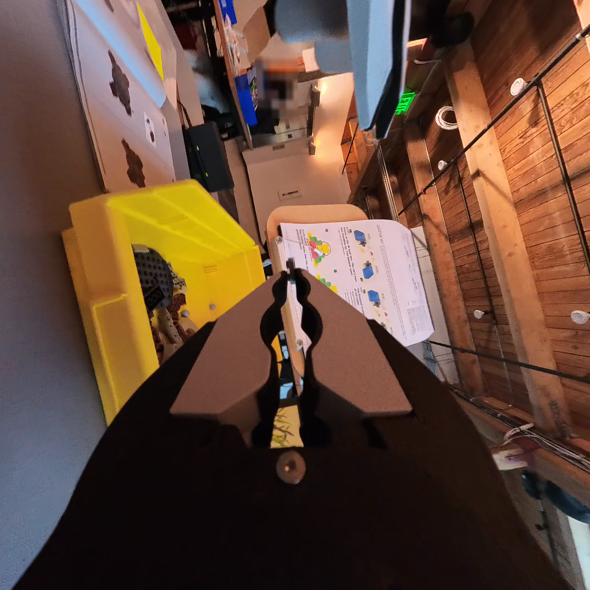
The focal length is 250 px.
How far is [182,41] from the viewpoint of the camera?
99.20 inches

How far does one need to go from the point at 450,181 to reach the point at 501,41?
1493 millimetres

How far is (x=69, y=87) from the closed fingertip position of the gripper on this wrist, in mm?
257

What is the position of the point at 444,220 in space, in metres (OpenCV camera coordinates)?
(2.450, -1.219, 4.049)

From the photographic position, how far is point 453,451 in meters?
0.06

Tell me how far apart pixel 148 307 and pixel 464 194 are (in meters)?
4.39

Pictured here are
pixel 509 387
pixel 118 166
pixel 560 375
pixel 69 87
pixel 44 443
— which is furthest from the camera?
pixel 509 387

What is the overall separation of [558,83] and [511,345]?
9.059ft

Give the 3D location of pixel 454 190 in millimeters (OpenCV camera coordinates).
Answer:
(2374, -1550, 3689)

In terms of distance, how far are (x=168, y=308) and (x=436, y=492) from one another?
0.946 ft

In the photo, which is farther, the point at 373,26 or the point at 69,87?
the point at 69,87

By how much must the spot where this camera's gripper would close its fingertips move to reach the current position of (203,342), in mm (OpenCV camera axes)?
(-30, 30, -67)

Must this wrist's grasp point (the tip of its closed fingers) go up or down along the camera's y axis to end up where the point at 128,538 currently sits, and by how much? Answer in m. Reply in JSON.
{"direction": "down", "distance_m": 0.054}

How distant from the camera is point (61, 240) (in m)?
0.17

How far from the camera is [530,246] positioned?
8.866 ft

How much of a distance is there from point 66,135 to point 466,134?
12.616 feet

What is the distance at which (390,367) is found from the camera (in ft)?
0.25

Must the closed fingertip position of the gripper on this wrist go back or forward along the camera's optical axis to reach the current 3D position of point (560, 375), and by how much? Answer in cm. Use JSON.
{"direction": "forward", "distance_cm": 207.4}

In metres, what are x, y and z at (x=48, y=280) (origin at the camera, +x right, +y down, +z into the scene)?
(-0.157, -0.009, 0.157)

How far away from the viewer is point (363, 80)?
0.393 ft

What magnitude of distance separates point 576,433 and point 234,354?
13.883ft

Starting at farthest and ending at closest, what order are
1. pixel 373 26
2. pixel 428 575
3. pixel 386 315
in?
1. pixel 386 315
2. pixel 373 26
3. pixel 428 575

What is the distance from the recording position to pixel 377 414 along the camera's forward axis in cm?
6.4

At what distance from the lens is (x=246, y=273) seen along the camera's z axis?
1.427 feet

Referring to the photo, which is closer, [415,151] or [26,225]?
[26,225]

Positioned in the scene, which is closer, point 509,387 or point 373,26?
point 373,26

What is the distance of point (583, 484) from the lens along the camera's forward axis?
211.1 centimetres
